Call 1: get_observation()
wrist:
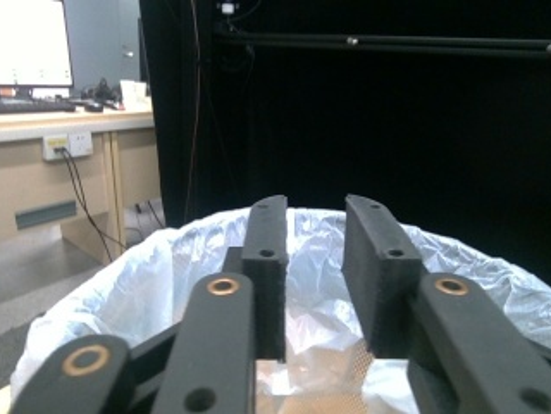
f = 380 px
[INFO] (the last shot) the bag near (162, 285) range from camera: 215mm
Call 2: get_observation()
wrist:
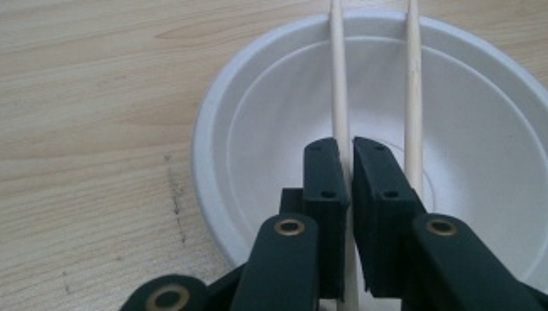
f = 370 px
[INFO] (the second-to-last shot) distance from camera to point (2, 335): 1338mm
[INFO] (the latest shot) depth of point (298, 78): 163mm
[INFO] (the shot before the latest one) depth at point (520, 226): 974mm
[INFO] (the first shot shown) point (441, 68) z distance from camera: 989mm
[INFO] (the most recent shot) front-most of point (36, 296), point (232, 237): point (232, 237)
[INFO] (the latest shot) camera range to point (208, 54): 210mm
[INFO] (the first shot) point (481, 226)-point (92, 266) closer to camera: point (481, 226)
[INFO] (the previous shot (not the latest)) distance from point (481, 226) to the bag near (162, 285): 1040mm
